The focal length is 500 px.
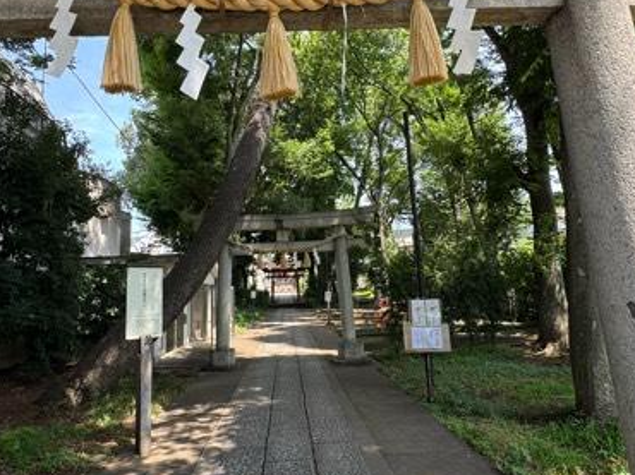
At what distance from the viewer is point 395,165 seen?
910 inches

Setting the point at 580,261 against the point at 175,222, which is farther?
the point at 175,222

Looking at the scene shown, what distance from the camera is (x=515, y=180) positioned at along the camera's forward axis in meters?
11.6

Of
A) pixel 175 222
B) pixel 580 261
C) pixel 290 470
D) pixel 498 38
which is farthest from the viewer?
pixel 175 222

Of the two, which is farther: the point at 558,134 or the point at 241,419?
the point at 558,134

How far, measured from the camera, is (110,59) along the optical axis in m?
2.00

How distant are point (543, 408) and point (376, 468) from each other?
298 cm

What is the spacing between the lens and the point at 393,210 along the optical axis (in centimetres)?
1992

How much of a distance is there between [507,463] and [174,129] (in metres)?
13.6

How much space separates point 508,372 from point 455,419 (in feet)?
11.1

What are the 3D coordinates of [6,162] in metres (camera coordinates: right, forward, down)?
(-5.67, 8.73, -1.38)

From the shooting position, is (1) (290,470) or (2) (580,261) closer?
(1) (290,470)

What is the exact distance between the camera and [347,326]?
38.3ft

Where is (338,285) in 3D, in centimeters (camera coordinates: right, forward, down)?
(51, 1252, 120)

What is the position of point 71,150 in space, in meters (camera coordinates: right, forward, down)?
(-5.01, 9.79, -1.78)

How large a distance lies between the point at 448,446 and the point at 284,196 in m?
17.7

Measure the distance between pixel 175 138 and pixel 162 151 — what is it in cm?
110

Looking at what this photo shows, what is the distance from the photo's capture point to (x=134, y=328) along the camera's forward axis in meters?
5.53

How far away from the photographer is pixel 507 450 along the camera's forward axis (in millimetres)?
4881

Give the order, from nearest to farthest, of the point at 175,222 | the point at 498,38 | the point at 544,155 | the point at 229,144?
the point at 498,38, the point at 544,155, the point at 229,144, the point at 175,222

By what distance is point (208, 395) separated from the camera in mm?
8204

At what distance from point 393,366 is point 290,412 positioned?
170 inches

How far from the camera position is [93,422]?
6.16m
